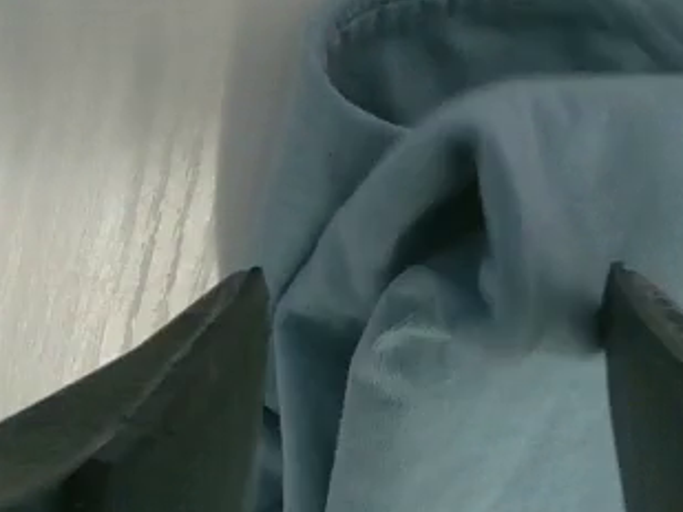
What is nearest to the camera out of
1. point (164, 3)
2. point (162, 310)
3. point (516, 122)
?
point (516, 122)

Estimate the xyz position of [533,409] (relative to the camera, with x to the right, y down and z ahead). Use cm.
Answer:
(3.5, 2.8, 17.3)

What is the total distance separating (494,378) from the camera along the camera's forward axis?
0.163 meters

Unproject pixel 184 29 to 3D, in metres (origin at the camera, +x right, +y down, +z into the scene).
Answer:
(-0.027, -0.040, 0.171)

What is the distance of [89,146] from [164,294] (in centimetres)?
3.4

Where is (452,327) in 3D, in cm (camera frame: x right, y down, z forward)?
(1.8, 1.1, 15.1)

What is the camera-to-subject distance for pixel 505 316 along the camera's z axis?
0.481ft

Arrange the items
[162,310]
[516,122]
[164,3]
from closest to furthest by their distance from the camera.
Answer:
[516,122] < [164,3] < [162,310]

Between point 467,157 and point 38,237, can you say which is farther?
point 38,237

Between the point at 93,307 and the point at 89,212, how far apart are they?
0.020 meters

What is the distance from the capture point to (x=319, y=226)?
0.565ft

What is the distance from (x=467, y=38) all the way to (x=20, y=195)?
0.289ft

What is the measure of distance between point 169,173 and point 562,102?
0.075 m

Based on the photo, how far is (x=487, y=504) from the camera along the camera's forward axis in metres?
0.182

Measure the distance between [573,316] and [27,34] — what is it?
0.101 meters

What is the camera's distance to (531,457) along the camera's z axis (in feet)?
0.589

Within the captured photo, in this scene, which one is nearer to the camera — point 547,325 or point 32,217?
point 547,325

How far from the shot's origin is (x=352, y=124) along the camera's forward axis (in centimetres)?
16.3

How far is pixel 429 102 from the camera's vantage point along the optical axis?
187 mm

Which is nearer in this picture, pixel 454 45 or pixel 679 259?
pixel 679 259

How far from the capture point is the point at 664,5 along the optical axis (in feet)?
0.651

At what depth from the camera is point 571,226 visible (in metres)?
0.148

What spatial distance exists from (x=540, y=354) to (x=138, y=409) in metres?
0.078
